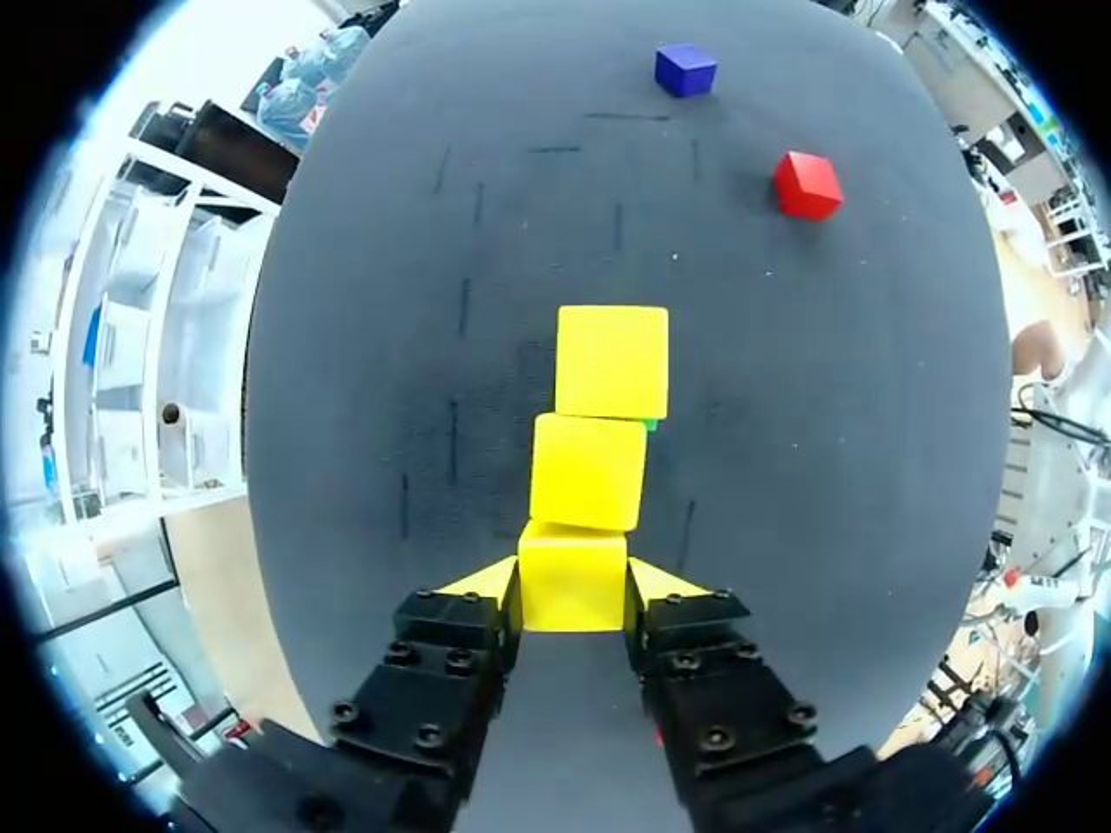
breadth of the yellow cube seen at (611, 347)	1 inch
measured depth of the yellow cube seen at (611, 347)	4 inches
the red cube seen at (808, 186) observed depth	5 inches
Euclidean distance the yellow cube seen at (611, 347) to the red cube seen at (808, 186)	6 inches
